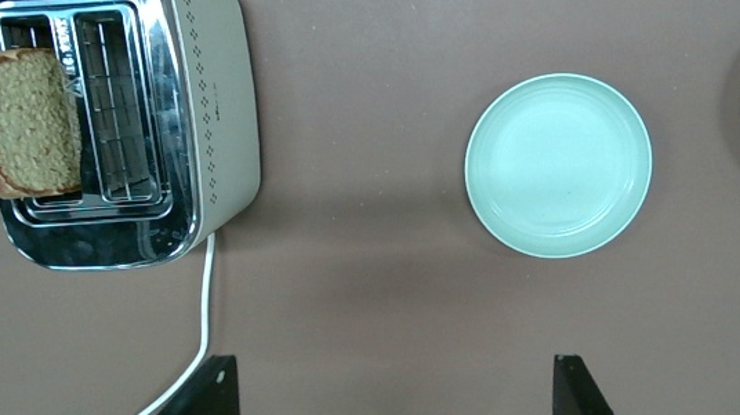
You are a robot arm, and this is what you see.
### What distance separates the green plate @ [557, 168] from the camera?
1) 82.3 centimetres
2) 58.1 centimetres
2

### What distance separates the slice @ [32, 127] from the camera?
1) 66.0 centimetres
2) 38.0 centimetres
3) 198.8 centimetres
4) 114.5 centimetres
2

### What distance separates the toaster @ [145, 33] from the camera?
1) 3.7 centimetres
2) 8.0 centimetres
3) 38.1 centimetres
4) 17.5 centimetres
3

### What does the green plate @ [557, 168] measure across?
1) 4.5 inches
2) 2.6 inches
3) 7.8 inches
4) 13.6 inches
3

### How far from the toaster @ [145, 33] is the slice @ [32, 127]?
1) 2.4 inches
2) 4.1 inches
2

